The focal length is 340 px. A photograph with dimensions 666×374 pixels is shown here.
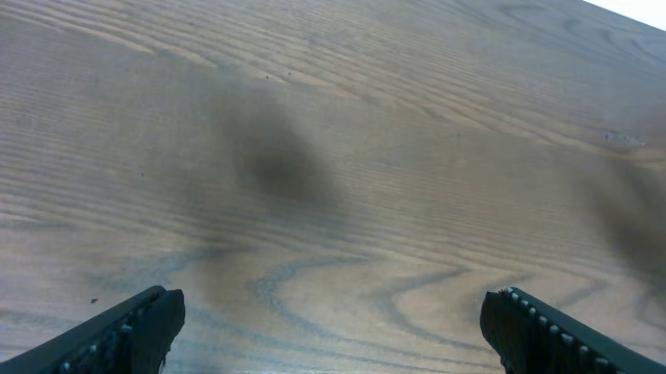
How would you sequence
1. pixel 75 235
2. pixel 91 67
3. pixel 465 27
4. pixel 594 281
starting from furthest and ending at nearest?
pixel 465 27, pixel 594 281, pixel 91 67, pixel 75 235

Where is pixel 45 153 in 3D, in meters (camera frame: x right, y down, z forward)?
(-0.238, -0.028, 0.274)

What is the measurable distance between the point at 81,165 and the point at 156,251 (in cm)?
9.7

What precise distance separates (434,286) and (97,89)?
0.367 metres

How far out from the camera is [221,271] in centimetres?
28.1

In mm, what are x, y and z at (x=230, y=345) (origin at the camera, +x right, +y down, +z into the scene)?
(-83, 124, 265)

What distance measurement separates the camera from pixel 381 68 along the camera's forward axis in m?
0.415

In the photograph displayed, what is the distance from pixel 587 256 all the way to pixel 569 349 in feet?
1.394

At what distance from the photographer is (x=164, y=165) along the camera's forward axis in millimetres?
299

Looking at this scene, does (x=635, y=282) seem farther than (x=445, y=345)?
Yes

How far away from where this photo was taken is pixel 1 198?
25.5 cm

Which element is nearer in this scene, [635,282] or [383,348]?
[383,348]

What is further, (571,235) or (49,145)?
(571,235)

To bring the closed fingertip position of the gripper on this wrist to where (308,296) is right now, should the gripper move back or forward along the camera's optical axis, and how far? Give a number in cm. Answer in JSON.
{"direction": "forward", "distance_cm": 19.9}

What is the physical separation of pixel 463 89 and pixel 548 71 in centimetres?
18.1

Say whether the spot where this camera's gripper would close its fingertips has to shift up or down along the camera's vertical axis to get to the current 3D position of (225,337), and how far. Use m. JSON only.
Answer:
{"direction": "down", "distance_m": 0.085}

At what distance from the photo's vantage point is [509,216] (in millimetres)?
390

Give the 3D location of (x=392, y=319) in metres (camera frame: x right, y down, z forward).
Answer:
(0.052, 0.121, 0.309)

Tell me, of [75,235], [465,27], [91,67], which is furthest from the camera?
[465,27]

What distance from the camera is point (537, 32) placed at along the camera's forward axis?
54.3 centimetres

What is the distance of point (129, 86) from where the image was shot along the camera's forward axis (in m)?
0.315

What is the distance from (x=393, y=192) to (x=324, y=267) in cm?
11.0

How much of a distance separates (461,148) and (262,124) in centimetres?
23.5

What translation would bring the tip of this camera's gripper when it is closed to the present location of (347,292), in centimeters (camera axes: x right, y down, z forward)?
(1.1, 6.1, 21.0)

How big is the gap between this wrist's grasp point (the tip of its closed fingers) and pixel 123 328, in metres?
0.051

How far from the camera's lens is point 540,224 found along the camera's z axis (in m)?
0.400

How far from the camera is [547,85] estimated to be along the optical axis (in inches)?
19.72
